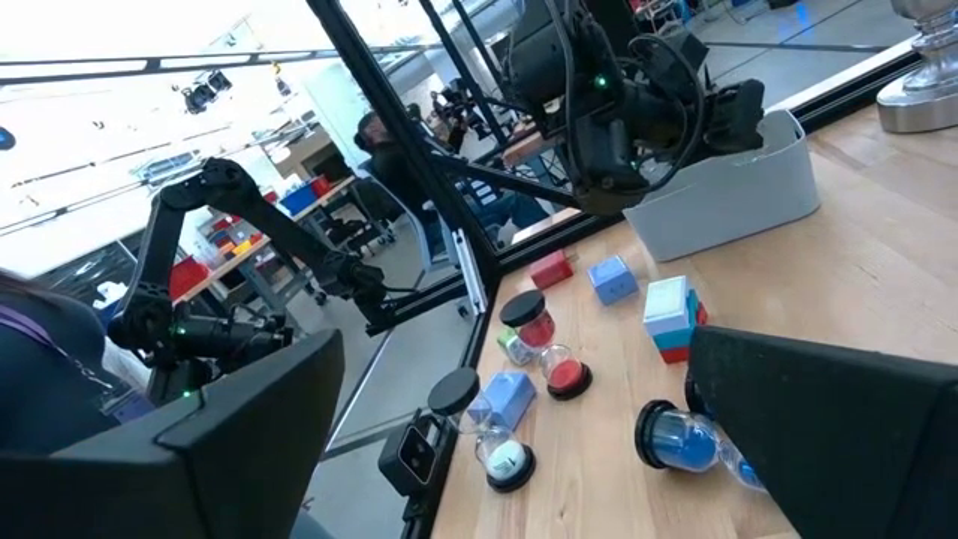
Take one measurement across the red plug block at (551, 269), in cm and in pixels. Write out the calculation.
Real size: about 5.8 cm
Edges: (532, 279), (568, 261)
Size in pixels = sqrt((568 - 532)^2 + (279 - 261)^2) = 40 px
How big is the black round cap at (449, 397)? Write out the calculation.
Real size: about 4.3 cm
Edges: (435, 411), (475, 372)
Size in pixels = sqrt((475 - 435)^2 + (411 - 372)^2) = 56 px
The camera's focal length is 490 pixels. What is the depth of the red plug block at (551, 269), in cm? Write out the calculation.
Distance from the camera = focal length * real size / size in pixels = 490 * 5.8 / 40 = 71.0 cm
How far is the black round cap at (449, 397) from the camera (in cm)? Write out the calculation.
Distance from the camera = focal length * real size / size in pixels = 490 * 4.3 / 56 = 37.6 cm
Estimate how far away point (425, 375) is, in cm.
255.2
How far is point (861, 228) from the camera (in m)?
0.43
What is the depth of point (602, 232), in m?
0.76
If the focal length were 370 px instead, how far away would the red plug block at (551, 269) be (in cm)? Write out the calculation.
Distance from the camera = focal length * real size / size in pixels = 370 * 5.8 / 40 = 53.6 cm
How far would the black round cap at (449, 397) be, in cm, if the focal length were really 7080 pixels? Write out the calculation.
Distance from the camera = focal length * real size / size in pixels = 7080 * 4.3 / 56 = 543.6 cm
